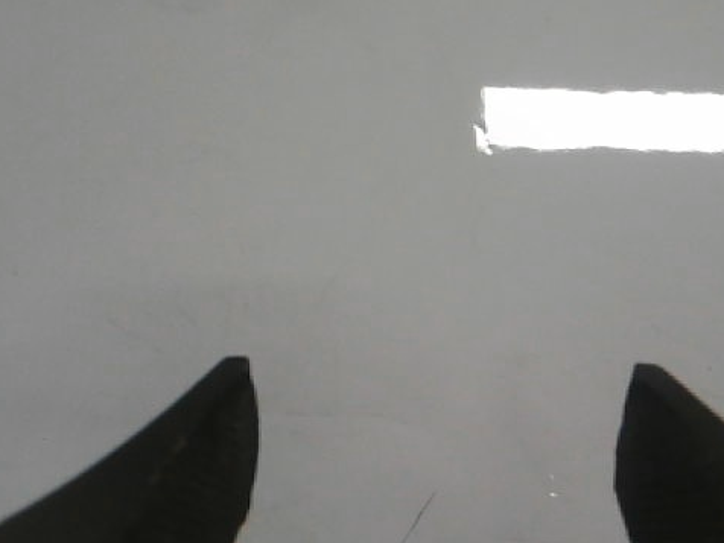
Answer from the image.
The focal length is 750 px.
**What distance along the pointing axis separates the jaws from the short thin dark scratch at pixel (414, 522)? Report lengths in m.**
0.047 metres

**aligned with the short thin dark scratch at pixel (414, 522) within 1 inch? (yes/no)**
no

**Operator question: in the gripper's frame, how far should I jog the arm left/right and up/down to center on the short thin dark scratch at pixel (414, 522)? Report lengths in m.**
left: 0.006 metres / down: 0.066 metres

